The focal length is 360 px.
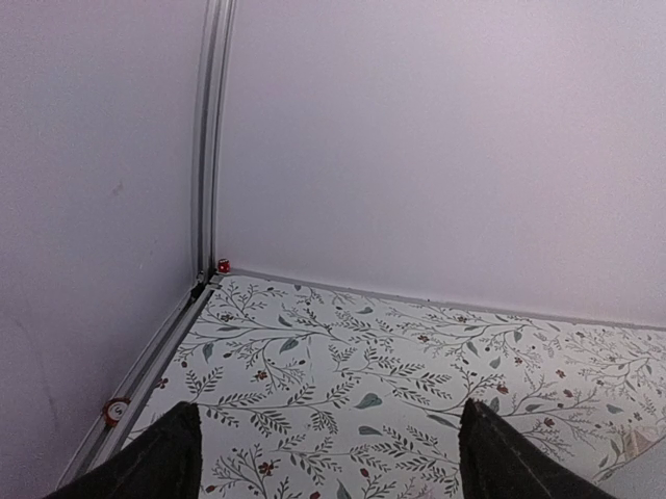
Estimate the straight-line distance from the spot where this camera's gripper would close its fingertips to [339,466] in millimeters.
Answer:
226

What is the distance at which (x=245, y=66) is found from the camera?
0.446 metres

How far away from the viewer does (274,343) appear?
0.406 metres

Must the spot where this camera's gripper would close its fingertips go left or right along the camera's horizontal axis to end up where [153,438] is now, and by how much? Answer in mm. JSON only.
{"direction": "left", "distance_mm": 43}

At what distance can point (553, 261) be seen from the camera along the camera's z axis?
0.526 meters

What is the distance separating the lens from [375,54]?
430mm

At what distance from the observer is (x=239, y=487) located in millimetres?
235

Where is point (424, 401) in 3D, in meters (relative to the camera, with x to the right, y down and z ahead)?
(0.102, 0.171, 0.350)

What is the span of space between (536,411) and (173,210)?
529 millimetres

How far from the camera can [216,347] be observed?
0.382 metres

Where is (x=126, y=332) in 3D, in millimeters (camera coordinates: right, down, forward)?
(-236, 102, 358)

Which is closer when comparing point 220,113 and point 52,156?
point 52,156

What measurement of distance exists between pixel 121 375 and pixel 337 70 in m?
0.477

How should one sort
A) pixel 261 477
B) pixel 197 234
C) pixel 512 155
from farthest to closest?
pixel 197 234
pixel 512 155
pixel 261 477

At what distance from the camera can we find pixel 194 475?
0.269 ft

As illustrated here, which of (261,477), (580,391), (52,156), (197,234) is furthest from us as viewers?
(197,234)

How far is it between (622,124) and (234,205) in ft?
2.146

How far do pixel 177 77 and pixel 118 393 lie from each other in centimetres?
38.4

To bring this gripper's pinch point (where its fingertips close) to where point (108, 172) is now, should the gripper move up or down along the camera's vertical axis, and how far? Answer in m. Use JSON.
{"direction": "up", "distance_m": 0.122}

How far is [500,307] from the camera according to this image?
0.568 metres

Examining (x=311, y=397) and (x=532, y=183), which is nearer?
(x=311, y=397)

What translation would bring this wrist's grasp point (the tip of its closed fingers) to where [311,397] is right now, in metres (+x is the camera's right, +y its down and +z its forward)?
(-0.019, 0.104, 0.245)

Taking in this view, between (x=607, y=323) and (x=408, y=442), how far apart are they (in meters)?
0.528

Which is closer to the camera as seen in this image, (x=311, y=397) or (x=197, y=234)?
(x=311, y=397)

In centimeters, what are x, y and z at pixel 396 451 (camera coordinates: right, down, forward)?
(6.3, 19.3, 28.9)

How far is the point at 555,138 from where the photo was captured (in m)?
0.450

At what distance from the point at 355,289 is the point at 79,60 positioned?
491 mm
